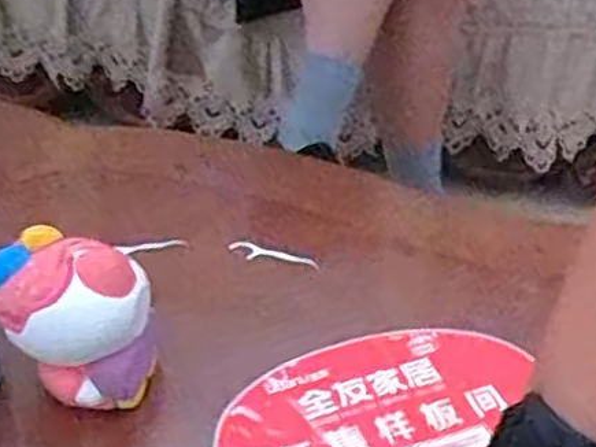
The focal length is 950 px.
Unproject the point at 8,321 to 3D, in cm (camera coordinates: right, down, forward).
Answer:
(-17.8, 6.0, 57.7)

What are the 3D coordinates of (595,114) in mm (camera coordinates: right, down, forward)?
(457, -168, 1488)

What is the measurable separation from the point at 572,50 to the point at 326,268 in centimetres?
78.9

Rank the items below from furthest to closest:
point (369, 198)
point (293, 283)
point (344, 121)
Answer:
point (344, 121) > point (369, 198) > point (293, 283)

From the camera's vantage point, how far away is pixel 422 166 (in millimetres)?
1497

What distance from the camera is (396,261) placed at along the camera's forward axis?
755 mm

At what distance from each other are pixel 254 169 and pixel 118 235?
14.5cm

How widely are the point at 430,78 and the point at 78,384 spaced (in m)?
0.966

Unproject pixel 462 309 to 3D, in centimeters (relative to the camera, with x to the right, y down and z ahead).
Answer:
(12.2, 6.4, 71.6)

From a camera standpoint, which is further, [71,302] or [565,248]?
[565,248]

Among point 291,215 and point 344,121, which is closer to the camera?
point 291,215

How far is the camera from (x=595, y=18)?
53.82 inches

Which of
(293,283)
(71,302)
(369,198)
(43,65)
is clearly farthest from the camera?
(43,65)

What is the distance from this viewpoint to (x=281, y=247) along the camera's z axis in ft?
2.535

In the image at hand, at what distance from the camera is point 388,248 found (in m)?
0.761

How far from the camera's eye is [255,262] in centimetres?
75.6

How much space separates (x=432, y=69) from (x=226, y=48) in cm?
33.6

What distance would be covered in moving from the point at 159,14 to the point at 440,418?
1.005 meters

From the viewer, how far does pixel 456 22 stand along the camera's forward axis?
1421 millimetres

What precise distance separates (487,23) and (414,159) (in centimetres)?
23.0

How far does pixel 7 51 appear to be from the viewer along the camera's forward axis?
1.716 meters

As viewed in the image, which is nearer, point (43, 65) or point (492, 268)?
point (492, 268)

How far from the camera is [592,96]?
4.765 feet
